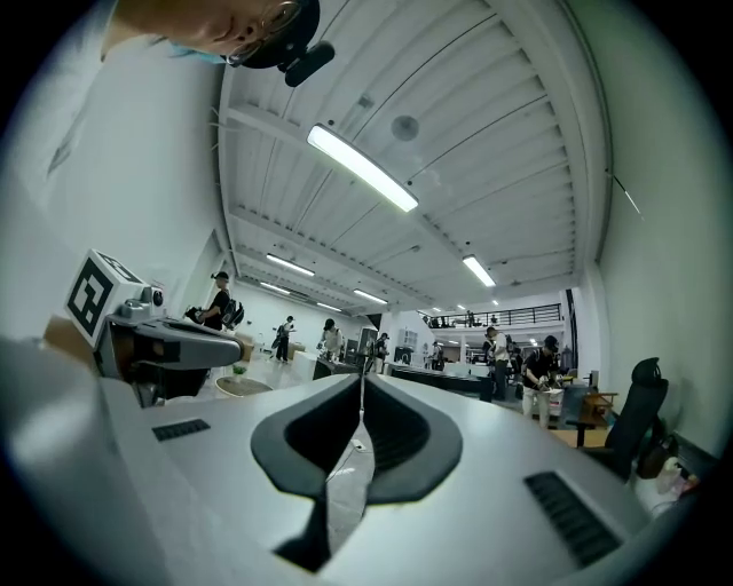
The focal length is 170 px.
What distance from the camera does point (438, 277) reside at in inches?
140.73

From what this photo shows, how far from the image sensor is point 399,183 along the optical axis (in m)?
1.420

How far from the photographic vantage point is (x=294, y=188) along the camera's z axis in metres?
2.032

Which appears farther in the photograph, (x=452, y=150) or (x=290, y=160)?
(x=290, y=160)

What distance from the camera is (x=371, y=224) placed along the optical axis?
2520mm

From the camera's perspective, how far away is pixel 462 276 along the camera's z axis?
3.314 metres

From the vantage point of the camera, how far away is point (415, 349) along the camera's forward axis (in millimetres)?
4816

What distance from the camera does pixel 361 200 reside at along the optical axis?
2.103 meters

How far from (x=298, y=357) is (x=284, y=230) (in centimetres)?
323.1

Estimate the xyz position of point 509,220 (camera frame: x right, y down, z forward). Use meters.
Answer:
(1.842, -0.899, 1.790)

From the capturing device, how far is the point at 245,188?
2.056m

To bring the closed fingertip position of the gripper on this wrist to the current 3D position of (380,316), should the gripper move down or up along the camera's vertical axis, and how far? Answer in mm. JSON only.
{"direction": "down", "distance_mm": 717}

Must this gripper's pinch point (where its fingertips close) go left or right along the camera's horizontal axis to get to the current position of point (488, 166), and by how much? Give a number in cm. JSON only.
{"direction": "right", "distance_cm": 119.6}

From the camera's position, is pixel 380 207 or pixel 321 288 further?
pixel 321 288

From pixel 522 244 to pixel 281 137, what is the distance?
3.367 meters

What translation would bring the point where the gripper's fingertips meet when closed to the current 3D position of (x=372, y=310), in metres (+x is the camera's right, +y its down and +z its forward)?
(0.177, 0.544, 4.749)

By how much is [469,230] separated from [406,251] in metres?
1.103

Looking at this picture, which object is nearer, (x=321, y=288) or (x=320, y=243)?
(x=320, y=243)

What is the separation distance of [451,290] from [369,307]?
225.0 cm

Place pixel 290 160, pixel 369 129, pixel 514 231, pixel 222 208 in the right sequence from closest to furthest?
pixel 369 129, pixel 290 160, pixel 514 231, pixel 222 208

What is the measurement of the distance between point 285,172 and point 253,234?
206.3 centimetres

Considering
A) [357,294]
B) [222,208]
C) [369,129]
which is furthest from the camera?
[357,294]

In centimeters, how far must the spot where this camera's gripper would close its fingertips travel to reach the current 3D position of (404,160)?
195.4

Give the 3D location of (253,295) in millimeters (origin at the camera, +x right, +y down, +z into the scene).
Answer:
(-3445, 191, 4754)

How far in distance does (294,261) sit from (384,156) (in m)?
3.445

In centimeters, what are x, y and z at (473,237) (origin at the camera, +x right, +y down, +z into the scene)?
(157.9, -77.2, 227.9)

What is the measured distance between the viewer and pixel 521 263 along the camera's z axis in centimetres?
247.5
